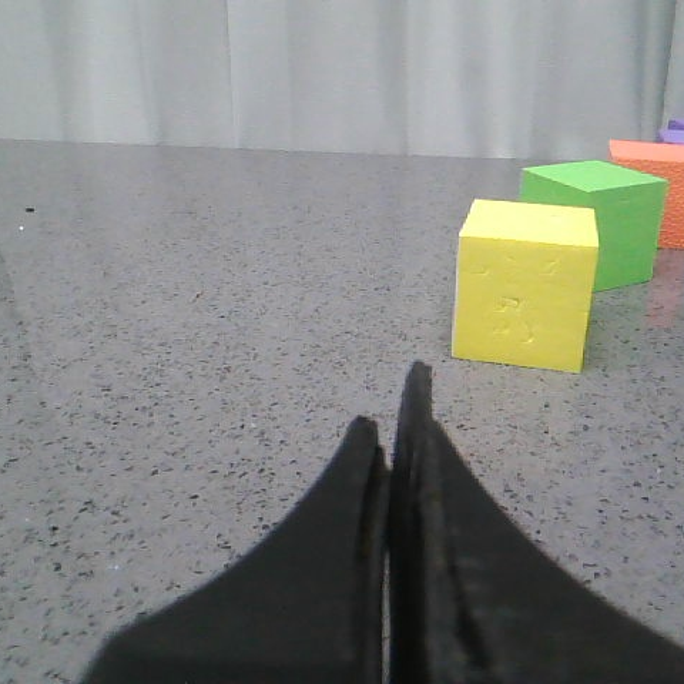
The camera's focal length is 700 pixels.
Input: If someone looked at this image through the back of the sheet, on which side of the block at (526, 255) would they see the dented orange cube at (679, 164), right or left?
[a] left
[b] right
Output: a
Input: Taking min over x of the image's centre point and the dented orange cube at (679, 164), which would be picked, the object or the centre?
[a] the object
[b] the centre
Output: b
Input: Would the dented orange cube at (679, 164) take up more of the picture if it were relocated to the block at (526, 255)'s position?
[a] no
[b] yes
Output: b
